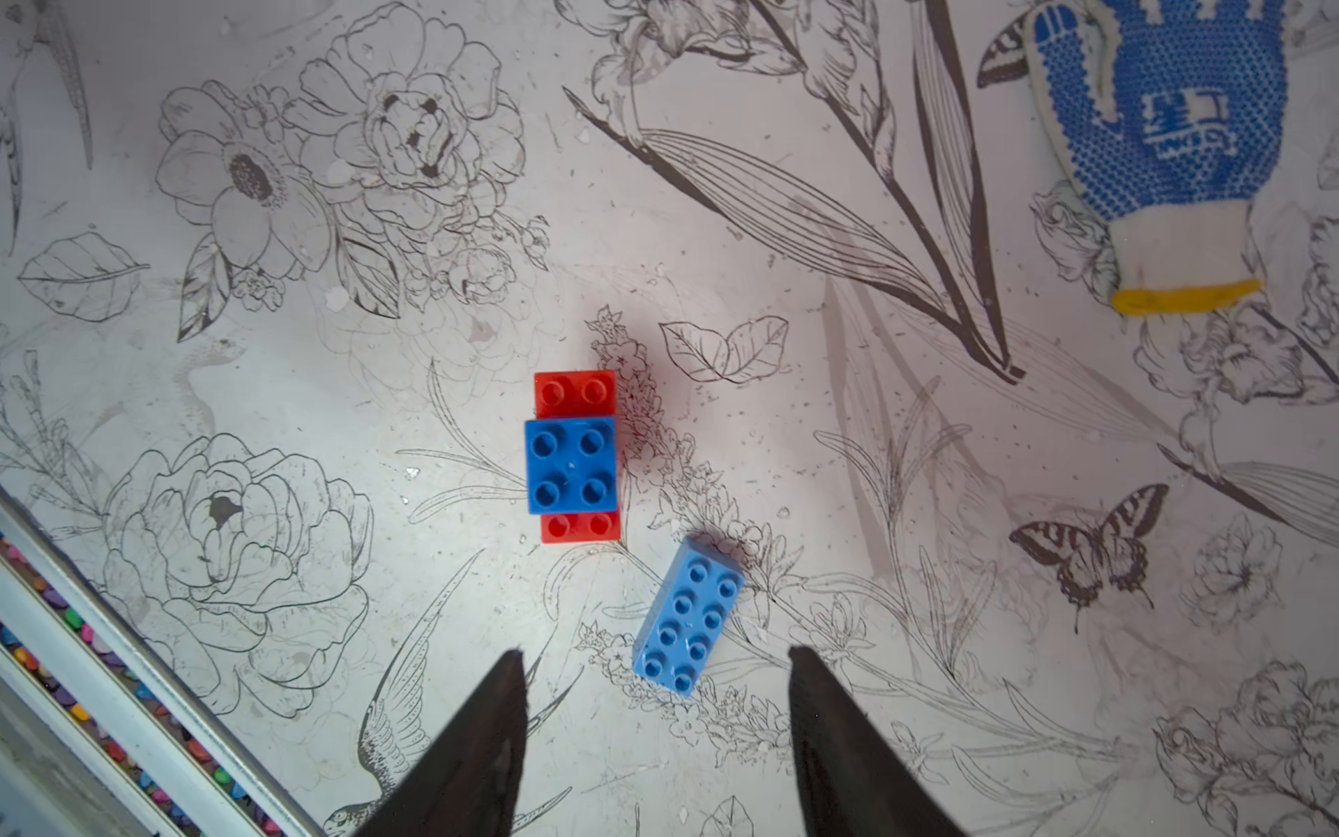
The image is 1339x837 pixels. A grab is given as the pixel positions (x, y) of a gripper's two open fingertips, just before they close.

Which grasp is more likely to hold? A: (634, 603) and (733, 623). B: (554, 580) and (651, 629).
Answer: A

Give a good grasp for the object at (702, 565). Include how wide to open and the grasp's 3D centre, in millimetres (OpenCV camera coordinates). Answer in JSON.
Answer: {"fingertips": [[637, 586], [732, 633]], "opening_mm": 55, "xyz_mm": [14, 97, 243]}

